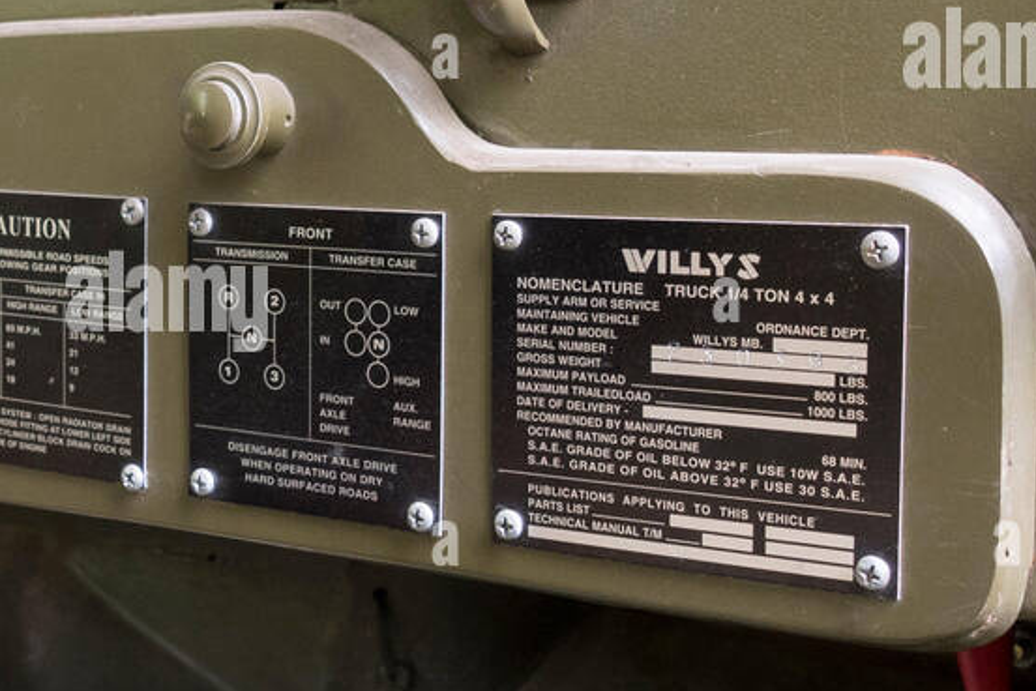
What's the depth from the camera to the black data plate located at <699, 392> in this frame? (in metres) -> 0.837 m
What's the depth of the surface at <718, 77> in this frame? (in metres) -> 0.849 m
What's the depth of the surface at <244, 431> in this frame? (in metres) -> 0.923 m
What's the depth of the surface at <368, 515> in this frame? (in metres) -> 0.899 m
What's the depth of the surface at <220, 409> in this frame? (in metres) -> 0.929 m
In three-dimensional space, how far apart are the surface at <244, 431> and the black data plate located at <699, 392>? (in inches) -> 6.1 in
